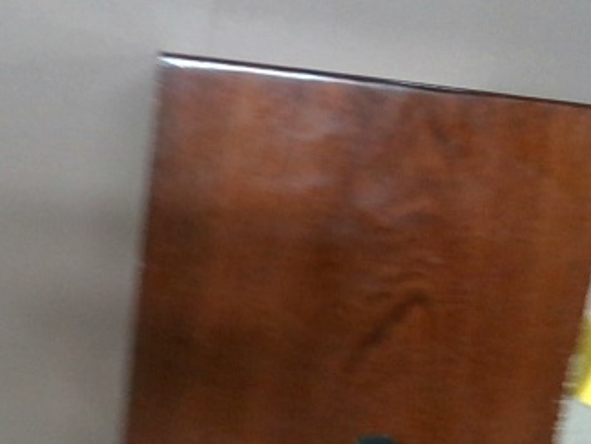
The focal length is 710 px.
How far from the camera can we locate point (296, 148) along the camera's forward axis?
378mm

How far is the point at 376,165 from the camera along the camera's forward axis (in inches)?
15.27

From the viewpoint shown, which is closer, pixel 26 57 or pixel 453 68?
pixel 26 57

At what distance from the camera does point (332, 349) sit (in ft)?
1.34

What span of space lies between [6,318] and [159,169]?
301mm

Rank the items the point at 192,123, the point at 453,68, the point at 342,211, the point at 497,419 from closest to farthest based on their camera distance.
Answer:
the point at 192,123
the point at 342,211
the point at 497,419
the point at 453,68

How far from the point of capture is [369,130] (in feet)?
1.26

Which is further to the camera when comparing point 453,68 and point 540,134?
point 453,68

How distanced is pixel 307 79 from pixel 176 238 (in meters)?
0.11

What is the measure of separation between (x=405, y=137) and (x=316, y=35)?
0.22 metres

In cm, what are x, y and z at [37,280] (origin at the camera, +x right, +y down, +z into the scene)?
(-22.0, 5.0, 58.2)

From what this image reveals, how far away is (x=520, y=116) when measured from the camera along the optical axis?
0.40 metres

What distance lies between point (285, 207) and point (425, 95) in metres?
0.09

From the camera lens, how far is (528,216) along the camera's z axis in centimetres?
40.9

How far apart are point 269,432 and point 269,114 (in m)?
0.18

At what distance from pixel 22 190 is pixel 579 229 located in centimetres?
40.9

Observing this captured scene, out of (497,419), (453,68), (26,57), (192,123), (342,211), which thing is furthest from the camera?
(453,68)

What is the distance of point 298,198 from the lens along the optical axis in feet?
1.26

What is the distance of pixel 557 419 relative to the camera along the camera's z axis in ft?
1.44

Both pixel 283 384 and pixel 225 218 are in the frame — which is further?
pixel 283 384

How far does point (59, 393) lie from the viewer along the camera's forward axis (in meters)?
0.61

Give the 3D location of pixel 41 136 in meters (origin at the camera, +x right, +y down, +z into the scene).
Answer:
(-0.208, -0.070, 0.556)

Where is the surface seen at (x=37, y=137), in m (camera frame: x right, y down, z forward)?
(-0.211, -0.069, 0.556)
